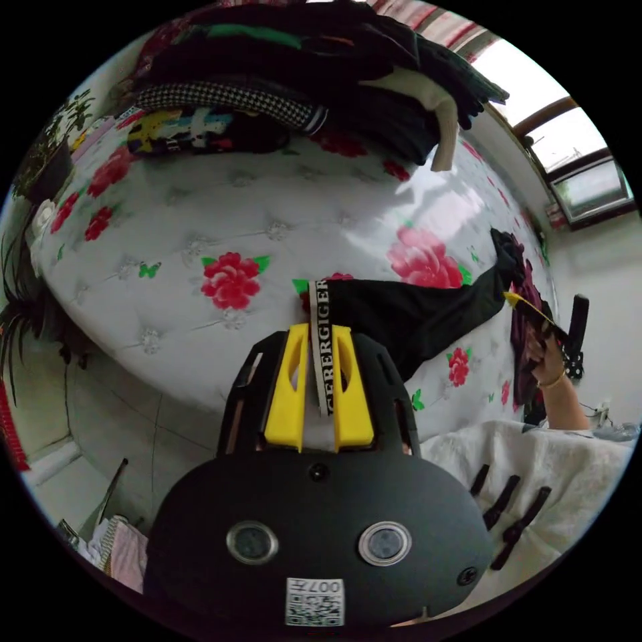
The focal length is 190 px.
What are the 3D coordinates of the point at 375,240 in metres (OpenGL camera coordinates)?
(0.104, 0.167, -0.341)

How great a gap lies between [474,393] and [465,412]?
62 mm

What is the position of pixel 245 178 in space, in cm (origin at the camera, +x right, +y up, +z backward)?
(-15.0, 28.3, -28.1)

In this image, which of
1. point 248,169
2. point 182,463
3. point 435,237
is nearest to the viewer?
point 182,463

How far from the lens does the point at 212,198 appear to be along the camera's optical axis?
0.26 meters

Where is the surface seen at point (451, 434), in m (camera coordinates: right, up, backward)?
(0.304, -0.257, -0.338)

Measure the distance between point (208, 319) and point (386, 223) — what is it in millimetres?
387

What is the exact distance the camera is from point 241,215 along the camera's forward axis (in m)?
0.27

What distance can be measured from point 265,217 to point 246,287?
132 mm

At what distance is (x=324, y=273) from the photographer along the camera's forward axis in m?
0.30

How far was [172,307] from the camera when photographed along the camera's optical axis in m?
0.23

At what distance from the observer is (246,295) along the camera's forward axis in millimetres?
265

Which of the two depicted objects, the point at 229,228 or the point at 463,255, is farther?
the point at 463,255

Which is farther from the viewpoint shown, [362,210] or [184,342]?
[362,210]

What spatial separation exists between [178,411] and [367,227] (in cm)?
46.3

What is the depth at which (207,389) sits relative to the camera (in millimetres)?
232

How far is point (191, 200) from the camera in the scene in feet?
0.82

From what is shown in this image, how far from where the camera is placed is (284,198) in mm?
298

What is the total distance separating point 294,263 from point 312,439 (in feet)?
0.93

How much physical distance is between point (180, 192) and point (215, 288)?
22.8cm

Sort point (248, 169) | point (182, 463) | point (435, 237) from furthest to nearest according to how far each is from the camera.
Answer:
1. point (435, 237)
2. point (248, 169)
3. point (182, 463)

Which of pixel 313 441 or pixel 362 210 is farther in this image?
pixel 362 210

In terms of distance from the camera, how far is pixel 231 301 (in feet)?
0.84
